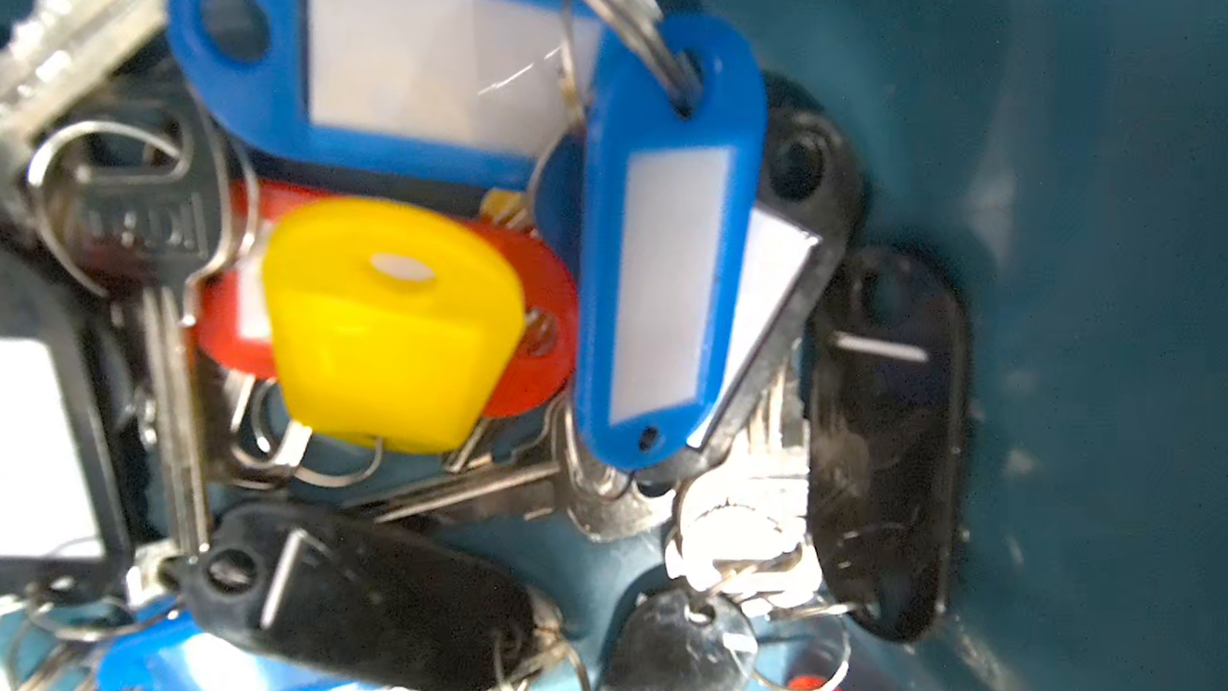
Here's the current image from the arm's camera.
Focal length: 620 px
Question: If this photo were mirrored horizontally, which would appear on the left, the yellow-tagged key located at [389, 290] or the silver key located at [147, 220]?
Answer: the yellow-tagged key

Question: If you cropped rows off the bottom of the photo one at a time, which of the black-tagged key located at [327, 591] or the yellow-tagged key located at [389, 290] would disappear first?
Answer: the black-tagged key

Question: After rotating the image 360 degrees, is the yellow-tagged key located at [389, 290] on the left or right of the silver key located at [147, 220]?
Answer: right

